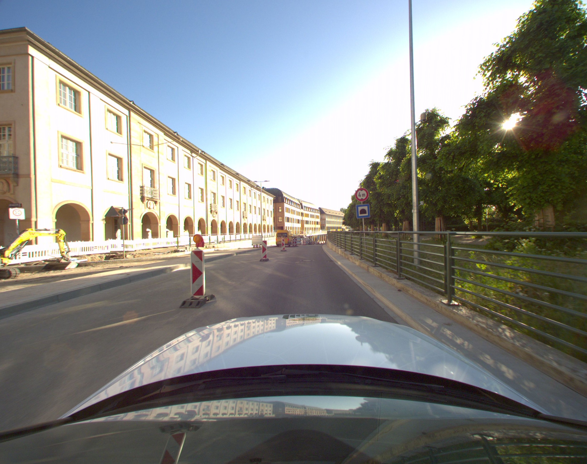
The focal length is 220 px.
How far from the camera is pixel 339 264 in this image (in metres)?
10.9

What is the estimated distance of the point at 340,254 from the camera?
14583 millimetres

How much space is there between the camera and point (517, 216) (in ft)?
31.8

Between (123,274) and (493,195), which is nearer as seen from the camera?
(123,274)

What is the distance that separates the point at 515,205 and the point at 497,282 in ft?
26.8

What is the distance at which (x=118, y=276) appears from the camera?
7220mm

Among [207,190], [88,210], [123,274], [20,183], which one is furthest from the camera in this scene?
[207,190]

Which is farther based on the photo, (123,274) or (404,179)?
(404,179)

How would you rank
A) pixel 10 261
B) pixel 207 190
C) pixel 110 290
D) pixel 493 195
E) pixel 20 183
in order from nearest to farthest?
pixel 110 290, pixel 10 261, pixel 20 183, pixel 493 195, pixel 207 190

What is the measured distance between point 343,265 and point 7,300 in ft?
32.2

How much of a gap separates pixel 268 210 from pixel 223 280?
6215cm

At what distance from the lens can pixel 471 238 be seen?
70.1ft

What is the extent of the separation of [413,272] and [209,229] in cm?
3324

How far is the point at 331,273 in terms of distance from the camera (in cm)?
846

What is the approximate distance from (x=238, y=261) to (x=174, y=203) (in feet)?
61.8

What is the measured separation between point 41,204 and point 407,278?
66.0 ft

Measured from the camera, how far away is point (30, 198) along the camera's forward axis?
13010mm

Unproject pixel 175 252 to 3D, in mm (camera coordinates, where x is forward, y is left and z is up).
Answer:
(18669, 10385, -1810)

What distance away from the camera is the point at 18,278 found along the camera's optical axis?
890 cm

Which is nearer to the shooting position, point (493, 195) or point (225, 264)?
point (225, 264)

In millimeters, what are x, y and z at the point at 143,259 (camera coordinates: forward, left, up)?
(15036, 10542, -1946)

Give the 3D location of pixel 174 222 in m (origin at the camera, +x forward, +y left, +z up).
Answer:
(27.00, 15.16, 1.03)

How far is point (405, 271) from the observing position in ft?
20.3
